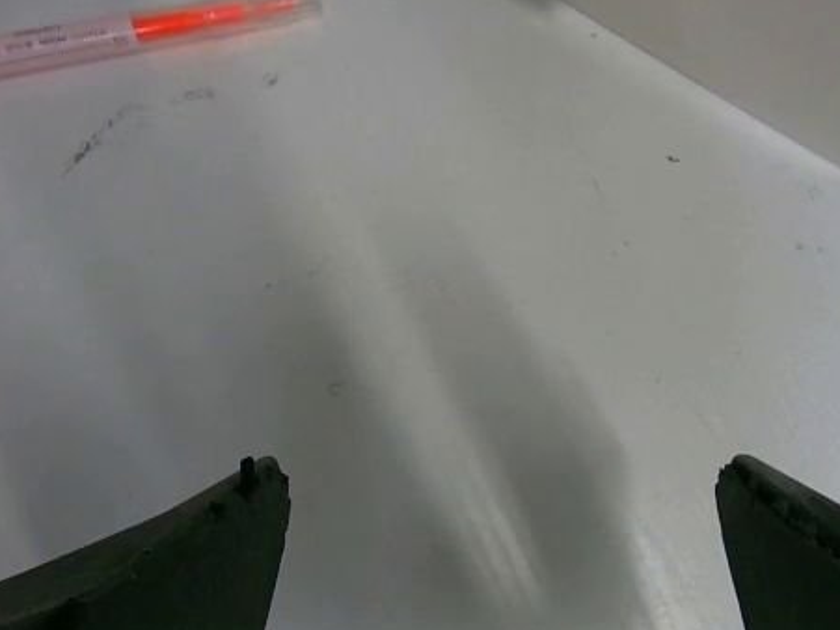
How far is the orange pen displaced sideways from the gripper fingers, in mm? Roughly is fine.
left by 127
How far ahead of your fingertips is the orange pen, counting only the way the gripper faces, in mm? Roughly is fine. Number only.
118
